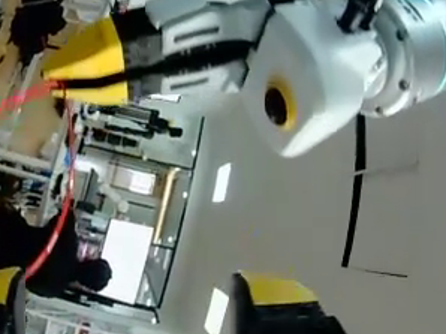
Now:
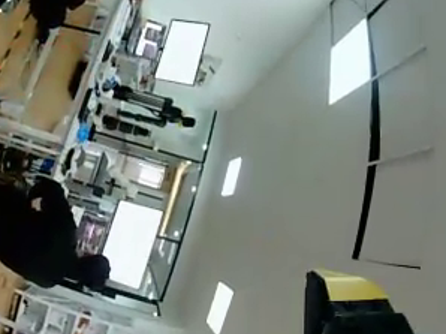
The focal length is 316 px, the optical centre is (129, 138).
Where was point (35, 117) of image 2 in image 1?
[23, 137]
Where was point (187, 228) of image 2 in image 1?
[181, 234]
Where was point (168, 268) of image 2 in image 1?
[164, 274]
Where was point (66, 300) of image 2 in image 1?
[65, 312]
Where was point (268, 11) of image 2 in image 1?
hidden
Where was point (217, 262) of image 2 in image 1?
[211, 268]
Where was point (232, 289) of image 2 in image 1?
[227, 296]
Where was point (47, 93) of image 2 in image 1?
[34, 113]
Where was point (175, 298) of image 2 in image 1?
[173, 305]
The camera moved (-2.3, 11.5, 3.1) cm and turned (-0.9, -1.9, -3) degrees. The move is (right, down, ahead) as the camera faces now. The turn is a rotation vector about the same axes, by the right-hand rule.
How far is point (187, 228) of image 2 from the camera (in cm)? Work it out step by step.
In image 1: (181, 234)
Lens distortion: small
Without the rotation = (181, 234) rotated by (0.9, 1.9, 3) degrees = (187, 232)
Shift in y = 232 - 228 = 4 px, too small to triangulate
Depth ≈ 597.6 cm
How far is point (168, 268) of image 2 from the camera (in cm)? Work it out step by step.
In image 1: (164, 274)
Lens distortion: too large to triangulate
Depth ≈ 586.7 cm
